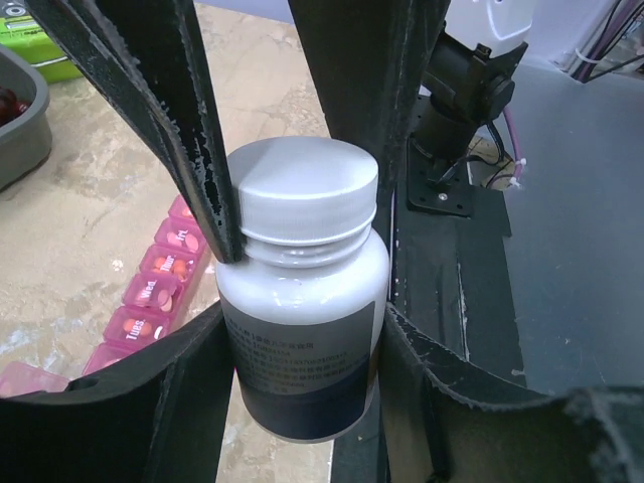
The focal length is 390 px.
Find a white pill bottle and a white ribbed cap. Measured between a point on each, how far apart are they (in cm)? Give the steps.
White pill bottle: pixel (305, 296), depth ~ 9.4 cm
White ribbed cap: pixel (305, 190), depth ~ 8.5 cm
Gap in the image plane ~ 2.4 cm
Depth gap = 9.4 - 8.5 = 0.9 cm
Straight-line distance = sqrt(gap in the image plane**2 + depth gap**2) = sqrt(2.4**2 + 0.9**2) = 2.6 cm
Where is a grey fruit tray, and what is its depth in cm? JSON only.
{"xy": [25, 136], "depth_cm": 33.1}
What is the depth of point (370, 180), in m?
0.092
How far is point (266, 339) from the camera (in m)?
0.101
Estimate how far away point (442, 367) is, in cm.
8.4
